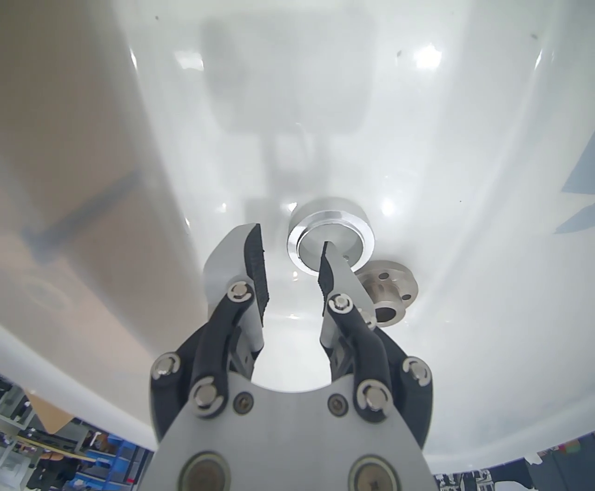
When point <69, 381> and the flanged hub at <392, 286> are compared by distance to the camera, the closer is point <69, 381>.
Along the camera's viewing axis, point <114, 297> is 9.2 cm out.
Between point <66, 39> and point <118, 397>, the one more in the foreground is point <66, 39>.
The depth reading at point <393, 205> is 12.0 cm.
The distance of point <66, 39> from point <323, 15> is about 8.9 cm.
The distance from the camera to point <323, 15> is 7.6 cm.
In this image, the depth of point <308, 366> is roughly 25.6 cm.
